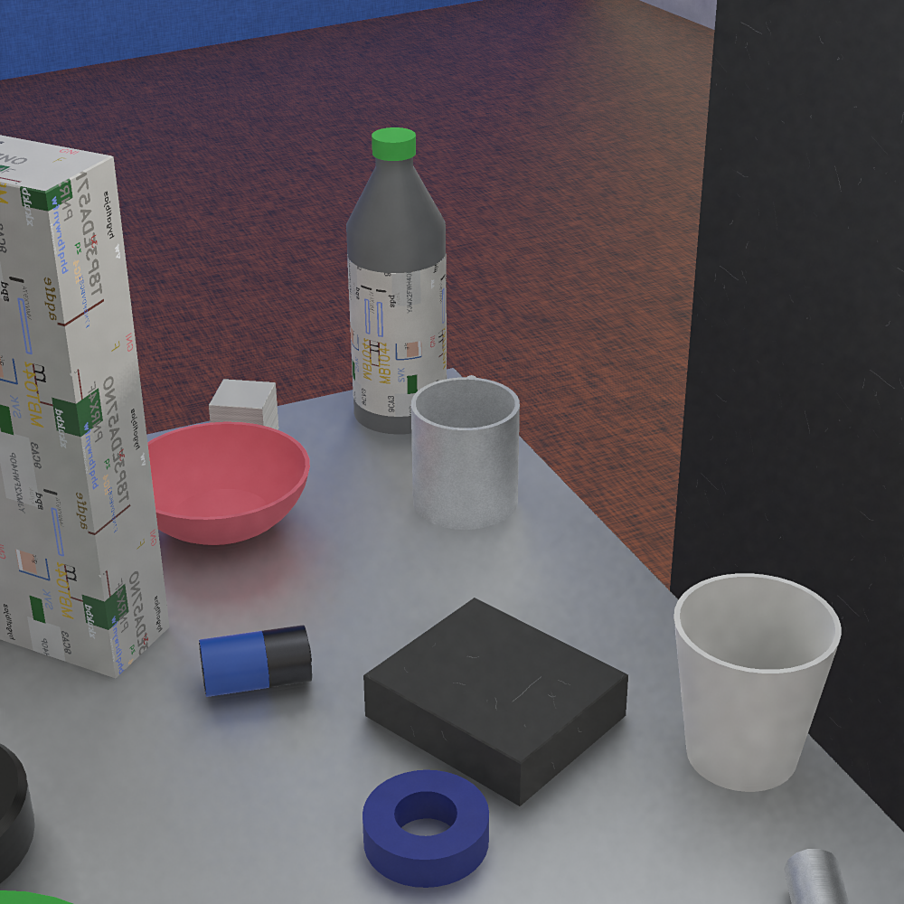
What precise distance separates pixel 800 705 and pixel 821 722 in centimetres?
51.5

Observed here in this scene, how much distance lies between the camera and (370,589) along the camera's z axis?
100.9 cm

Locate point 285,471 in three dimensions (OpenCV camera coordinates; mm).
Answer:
(-114, 13, 1090)

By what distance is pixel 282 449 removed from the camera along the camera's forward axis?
3.591 feet

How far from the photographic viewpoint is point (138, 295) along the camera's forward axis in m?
2.789

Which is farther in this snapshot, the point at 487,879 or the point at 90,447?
the point at 90,447

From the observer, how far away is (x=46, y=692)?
92.4cm

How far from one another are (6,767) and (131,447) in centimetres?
18.7

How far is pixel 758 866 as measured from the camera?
804 mm

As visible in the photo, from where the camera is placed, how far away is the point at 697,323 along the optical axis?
1.349 m

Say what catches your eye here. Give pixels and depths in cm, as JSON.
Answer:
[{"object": "bowl", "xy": [225, 480], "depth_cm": 110.5}]

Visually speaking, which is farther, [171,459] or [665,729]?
[171,459]

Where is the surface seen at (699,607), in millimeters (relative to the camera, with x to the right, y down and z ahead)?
(133, 83, 860)

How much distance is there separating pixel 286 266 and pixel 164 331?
1.036ft

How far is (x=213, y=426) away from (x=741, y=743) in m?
0.452

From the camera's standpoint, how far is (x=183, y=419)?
2.415m

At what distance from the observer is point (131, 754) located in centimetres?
87.8
